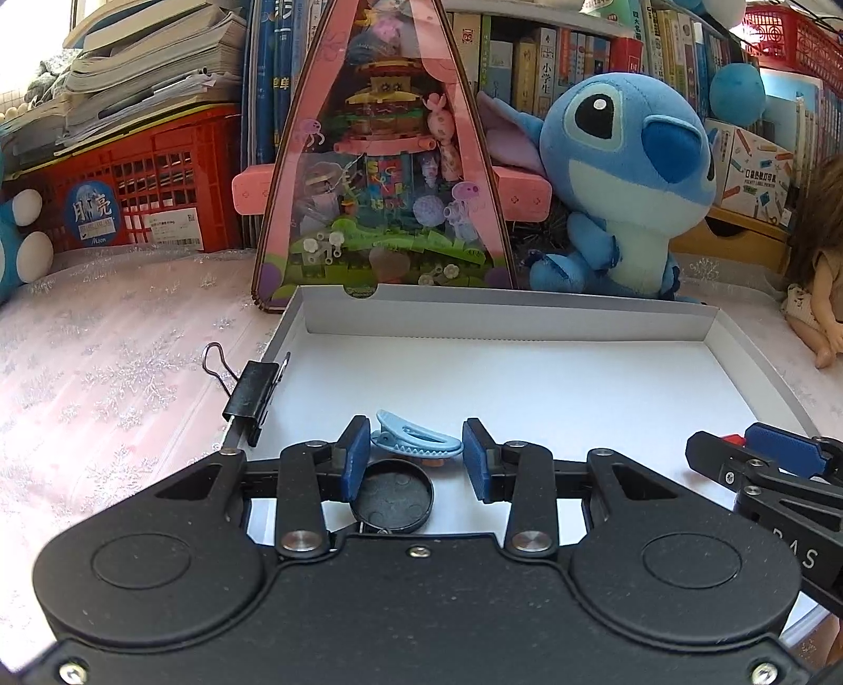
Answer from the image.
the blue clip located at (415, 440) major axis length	1.3 inches
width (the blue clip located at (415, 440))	0.5 inches
